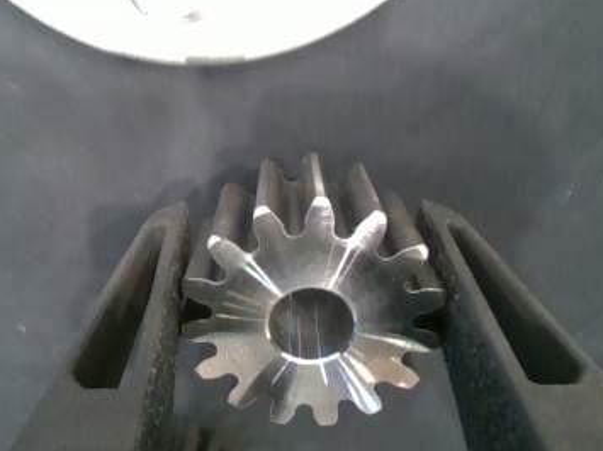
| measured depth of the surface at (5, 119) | 13.3 cm. |
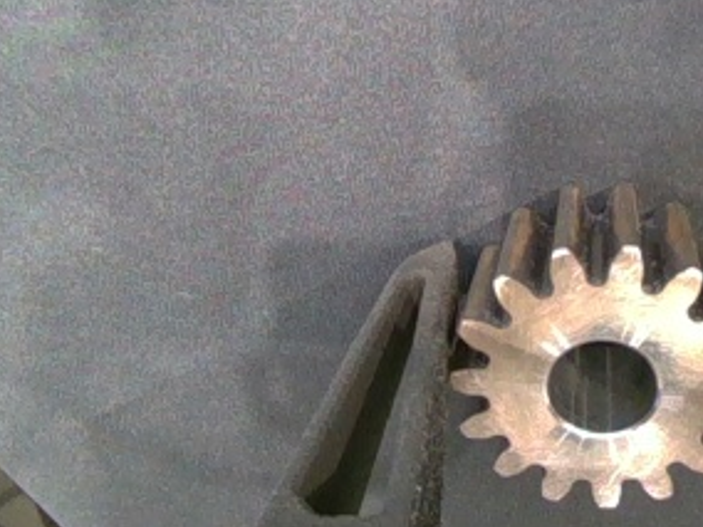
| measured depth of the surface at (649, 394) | 10.1 cm. |
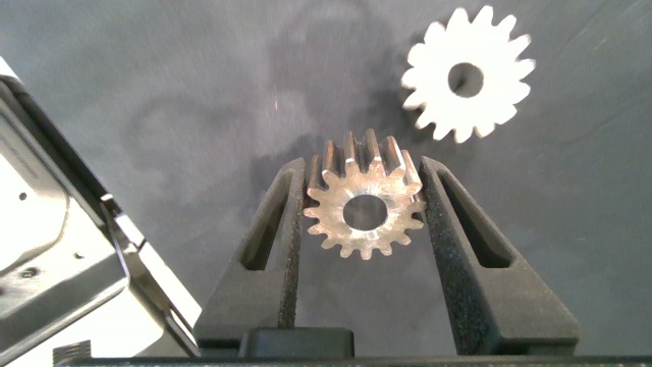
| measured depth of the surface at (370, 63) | 15.9 cm. |
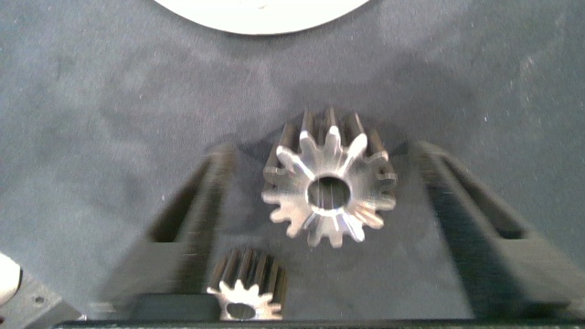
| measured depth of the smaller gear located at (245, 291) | 14.2 cm. |
